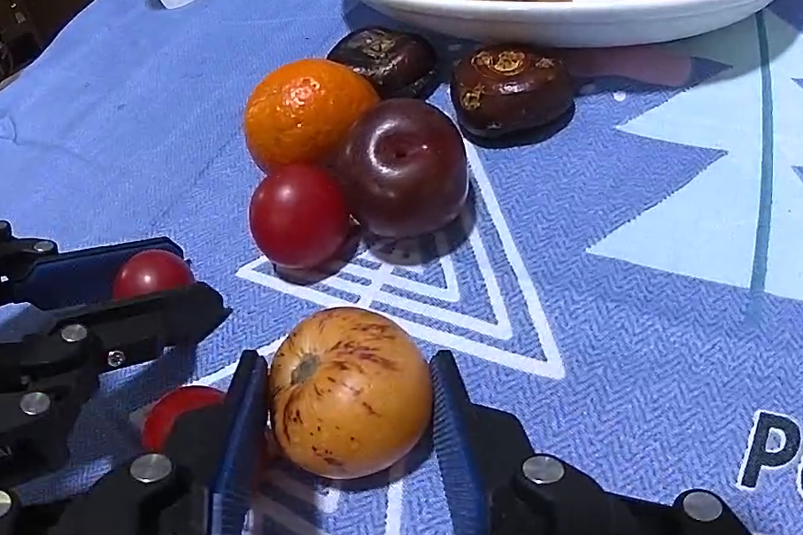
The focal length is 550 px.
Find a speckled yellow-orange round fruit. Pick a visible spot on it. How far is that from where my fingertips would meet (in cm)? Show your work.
Where the fingertips would meet: pixel (353, 379), depth ≈ 12.9 cm
Speckled yellow-orange round fruit: pixel (351, 391), depth ≈ 10.4 cm
Forward = object depth - fingertip depth = 10.4 - 12.9 = -2.5 cm
Right of the fingertips ≈ -0.1 cm
Down from the fingertips ≈ -0.5 cm
Distance = sqrt(forward^2 + right^2 + down^2) = sqrt((-2.5)^2 + (-0.1)^2 + (-0.5)^2) = 2.6 cm
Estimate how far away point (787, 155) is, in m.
0.133
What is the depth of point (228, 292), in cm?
17.6
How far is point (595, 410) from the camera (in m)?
0.112
